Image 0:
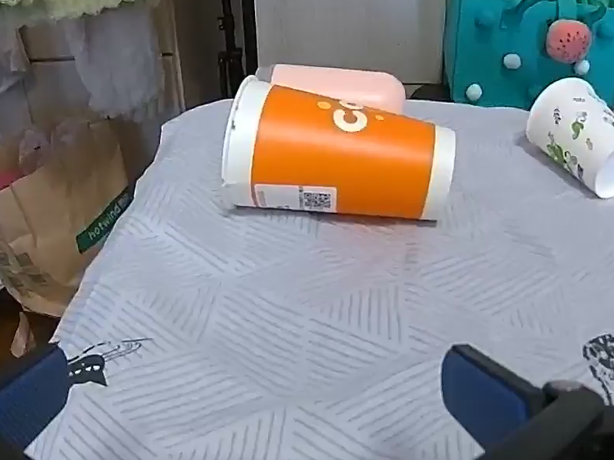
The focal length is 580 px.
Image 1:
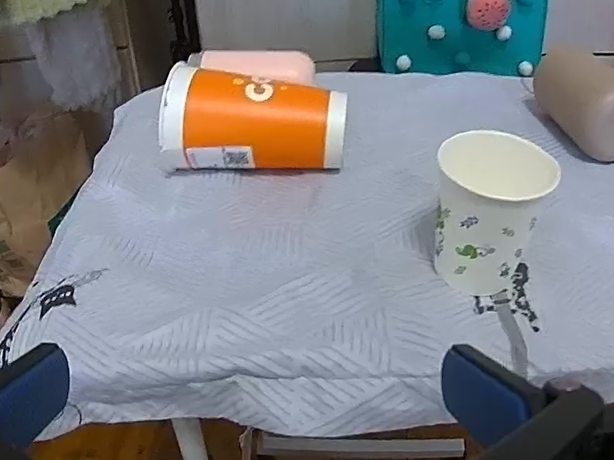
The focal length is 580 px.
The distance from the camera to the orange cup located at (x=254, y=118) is 42 cm.
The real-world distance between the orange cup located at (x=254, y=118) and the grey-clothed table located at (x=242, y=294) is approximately 14 cm.
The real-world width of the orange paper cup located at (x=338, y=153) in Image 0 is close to 7 cm.
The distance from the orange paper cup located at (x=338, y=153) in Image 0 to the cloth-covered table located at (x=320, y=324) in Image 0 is 10 cm.
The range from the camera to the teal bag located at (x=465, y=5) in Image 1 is 86 cm.
